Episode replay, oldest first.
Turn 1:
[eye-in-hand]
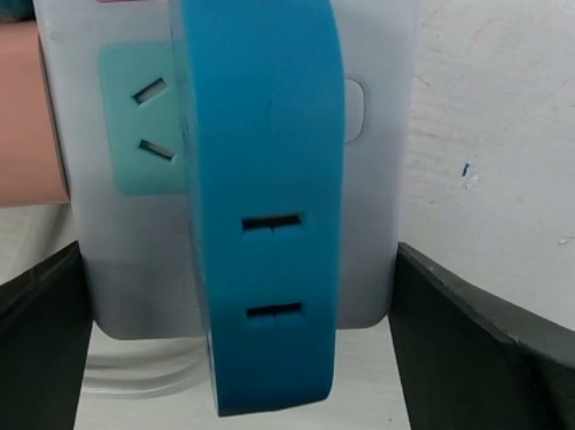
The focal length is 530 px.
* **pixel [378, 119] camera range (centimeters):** 11.4
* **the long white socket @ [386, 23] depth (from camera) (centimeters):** 10.4
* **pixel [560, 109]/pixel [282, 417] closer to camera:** pixel [560, 109]
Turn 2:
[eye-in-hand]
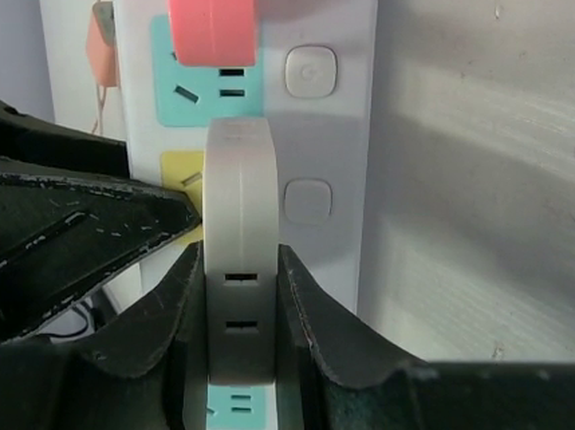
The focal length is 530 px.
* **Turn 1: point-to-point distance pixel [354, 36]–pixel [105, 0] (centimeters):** 4.9
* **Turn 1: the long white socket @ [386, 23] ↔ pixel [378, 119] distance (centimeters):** 2.0
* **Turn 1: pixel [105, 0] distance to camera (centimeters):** 9.5
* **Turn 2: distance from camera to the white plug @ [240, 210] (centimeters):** 11.9
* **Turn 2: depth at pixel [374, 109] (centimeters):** 18.0
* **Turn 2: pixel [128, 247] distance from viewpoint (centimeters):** 17.1
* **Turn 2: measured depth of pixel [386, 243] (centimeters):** 19.1
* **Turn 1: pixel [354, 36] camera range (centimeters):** 10.5
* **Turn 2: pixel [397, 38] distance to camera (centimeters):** 16.4
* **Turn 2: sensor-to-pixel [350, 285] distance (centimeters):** 18.7
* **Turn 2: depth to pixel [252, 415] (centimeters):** 19.5
